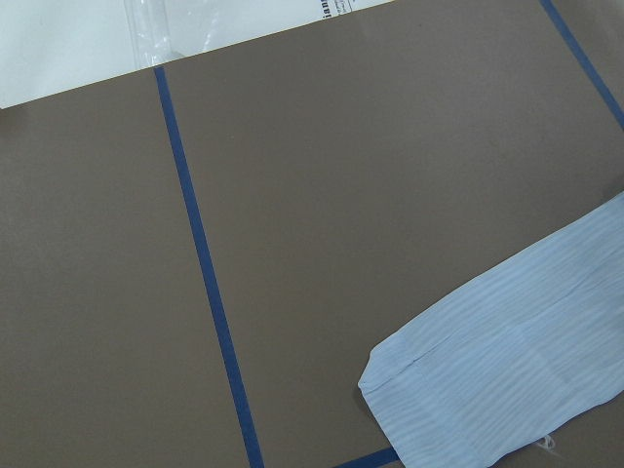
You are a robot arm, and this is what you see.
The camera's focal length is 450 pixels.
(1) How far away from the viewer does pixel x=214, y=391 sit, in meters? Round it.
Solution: The camera is 0.35 m from pixel x=214, y=391.
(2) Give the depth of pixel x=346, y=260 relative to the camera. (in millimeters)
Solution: I'd say 380 mm.
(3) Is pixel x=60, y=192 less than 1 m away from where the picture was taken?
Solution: Yes.
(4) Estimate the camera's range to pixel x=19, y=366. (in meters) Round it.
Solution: Pixel x=19, y=366 sits about 0.36 m away.
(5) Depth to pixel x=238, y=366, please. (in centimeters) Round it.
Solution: Its depth is about 35 cm.
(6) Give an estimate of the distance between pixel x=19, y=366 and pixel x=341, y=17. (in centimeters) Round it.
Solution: ~43 cm
